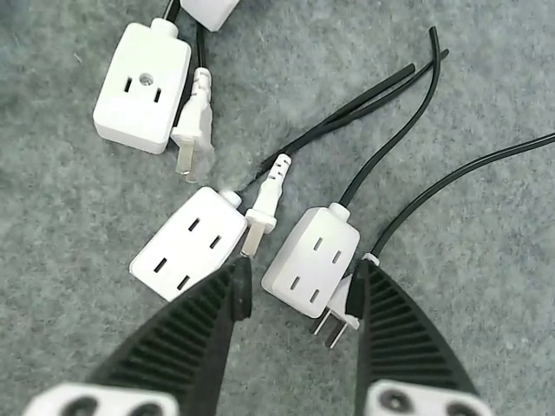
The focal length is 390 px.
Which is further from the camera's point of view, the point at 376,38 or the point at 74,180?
the point at 376,38

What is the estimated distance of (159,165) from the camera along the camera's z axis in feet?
0.59

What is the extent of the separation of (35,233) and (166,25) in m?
0.10

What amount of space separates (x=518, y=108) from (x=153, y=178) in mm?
234

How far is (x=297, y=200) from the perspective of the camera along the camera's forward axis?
20.4 cm

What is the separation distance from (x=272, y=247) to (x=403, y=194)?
0.08m

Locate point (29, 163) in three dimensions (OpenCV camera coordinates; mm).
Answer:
(-107, -19, 164)

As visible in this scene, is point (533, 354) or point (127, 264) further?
point (533, 354)

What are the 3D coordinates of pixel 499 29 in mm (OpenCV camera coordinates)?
(139, -117, 256)

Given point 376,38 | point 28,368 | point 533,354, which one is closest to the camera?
point 28,368

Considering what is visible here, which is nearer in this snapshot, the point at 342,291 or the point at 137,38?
the point at 137,38

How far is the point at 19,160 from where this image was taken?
0.534ft

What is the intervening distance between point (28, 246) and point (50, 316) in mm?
31

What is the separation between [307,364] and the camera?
0.659 feet

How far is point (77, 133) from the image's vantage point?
17.0 cm

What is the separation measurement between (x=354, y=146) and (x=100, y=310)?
5.87 inches

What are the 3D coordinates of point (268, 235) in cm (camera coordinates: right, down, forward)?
(-0.9, 1.3, 19.8)

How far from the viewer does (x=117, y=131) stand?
0.518ft

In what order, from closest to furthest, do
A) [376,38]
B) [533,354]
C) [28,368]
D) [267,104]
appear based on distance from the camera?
[28,368] < [267,104] < [376,38] < [533,354]

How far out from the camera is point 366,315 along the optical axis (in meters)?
0.10

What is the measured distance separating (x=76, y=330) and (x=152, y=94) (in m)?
0.10

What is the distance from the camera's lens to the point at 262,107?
19.8 centimetres

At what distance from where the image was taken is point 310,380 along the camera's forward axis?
0.20 metres
